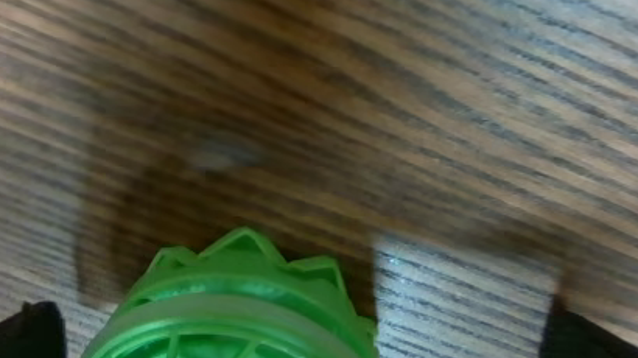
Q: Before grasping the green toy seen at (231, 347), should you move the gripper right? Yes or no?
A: no
